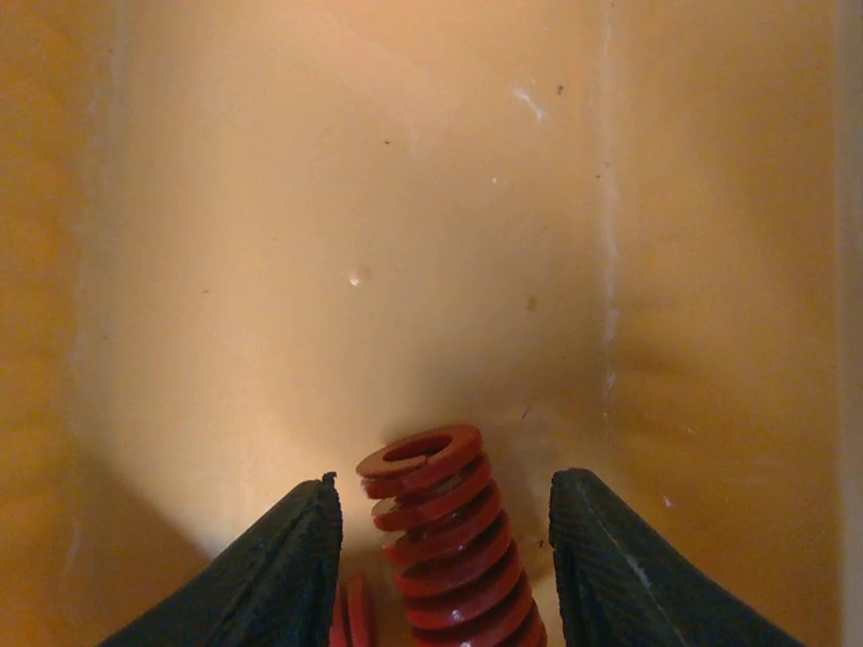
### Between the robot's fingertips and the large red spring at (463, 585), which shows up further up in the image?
The robot's fingertips.

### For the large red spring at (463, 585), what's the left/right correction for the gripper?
0.006 metres right.

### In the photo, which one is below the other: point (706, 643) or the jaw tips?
Point (706, 643).

